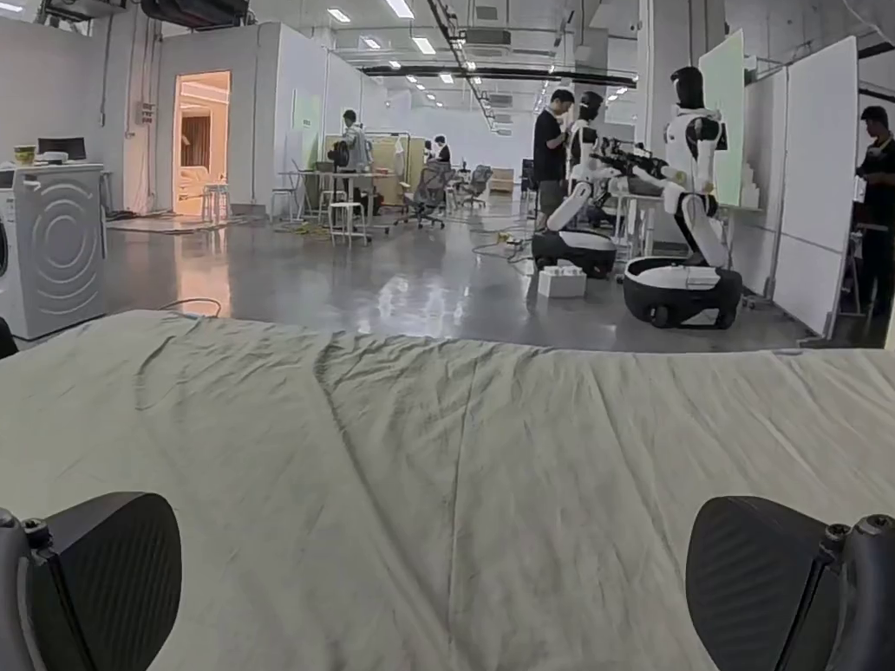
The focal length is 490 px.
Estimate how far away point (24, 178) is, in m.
1.733
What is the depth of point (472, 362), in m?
0.909
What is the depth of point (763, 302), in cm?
310.9
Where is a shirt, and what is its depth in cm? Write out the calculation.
Location: (549, 161)
Edge pixels: (549, 110), (549, 181)
Span in pixels = 181 − 110 = 71 px
Physical span ≈ 68.1 cm
Distance from the camera = focal length × physical span / span in pixels = 490 × 68.1 / 71 = 470.0 cm
